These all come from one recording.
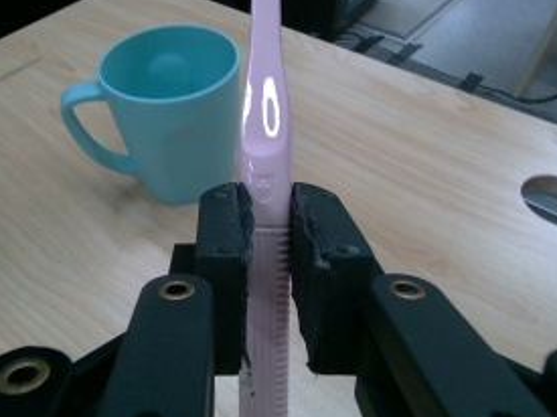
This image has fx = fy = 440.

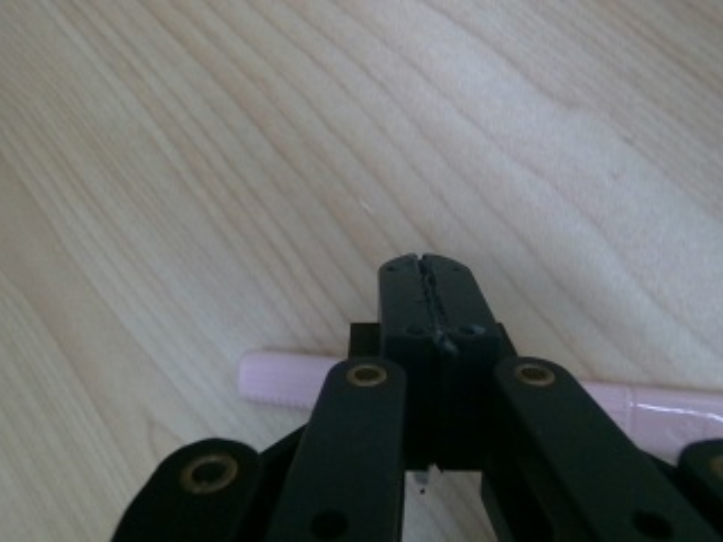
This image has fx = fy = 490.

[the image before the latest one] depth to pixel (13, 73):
17 inches
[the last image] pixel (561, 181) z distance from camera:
4 inches
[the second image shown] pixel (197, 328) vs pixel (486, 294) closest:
Pixel (486, 294)
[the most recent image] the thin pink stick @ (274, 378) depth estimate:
5 inches
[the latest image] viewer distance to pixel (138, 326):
5 inches
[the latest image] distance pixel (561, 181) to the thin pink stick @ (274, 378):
3 inches
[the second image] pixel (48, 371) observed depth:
6 inches
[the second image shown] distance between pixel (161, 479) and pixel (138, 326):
3 inches
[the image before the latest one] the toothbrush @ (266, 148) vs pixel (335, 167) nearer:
The toothbrush @ (266, 148)
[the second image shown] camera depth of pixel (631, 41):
4 inches
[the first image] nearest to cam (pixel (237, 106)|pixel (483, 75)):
Pixel (237, 106)
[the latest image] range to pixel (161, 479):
2 inches
